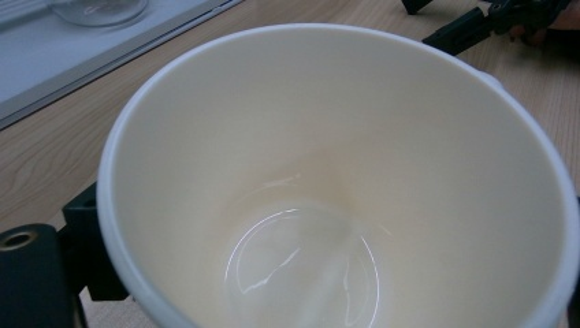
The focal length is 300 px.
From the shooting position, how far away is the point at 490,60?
246mm

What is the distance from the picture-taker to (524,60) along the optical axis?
249 mm

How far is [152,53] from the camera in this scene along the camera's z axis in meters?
0.230

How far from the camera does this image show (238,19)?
0.274 m

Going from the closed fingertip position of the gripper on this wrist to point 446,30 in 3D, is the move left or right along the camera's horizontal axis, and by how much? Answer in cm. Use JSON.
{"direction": "right", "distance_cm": 10.5}

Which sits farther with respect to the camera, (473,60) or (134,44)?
(473,60)

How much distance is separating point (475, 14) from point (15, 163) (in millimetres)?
302

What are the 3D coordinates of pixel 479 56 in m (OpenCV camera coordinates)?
(0.160, -0.091, 0.249)

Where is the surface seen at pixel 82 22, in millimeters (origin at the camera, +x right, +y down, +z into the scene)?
(-148, -101, 210)

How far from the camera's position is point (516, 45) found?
0.867 ft

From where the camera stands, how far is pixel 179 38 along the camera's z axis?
0.809ft

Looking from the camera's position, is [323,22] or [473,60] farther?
[323,22]

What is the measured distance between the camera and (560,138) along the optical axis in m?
0.190

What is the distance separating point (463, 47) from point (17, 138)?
299 millimetres

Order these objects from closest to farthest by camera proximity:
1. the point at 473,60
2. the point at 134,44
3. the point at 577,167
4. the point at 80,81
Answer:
the point at 577,167 < the point at 80,81 < the point at 134,44 < the point at 473,60

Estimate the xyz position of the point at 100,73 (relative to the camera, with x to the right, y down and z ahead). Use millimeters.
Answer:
(-133, -64, 206)

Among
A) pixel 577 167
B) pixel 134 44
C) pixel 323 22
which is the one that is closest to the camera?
pixel 577 167

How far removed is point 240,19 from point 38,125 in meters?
0.180

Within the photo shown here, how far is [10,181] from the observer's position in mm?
152

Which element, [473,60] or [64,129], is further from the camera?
[473,60]

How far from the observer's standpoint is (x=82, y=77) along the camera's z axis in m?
0.198

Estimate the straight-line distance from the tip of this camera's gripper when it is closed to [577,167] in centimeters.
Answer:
17.4

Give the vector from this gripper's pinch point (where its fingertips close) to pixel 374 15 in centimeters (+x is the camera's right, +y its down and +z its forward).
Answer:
(7.4, -15.0, 18.3)

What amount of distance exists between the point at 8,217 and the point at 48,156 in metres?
0.038

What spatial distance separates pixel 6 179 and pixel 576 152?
0.327 meters

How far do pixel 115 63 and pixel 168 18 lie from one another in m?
0.057

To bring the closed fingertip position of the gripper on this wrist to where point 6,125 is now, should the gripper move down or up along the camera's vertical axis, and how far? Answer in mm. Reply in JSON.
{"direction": "up", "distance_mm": 25}
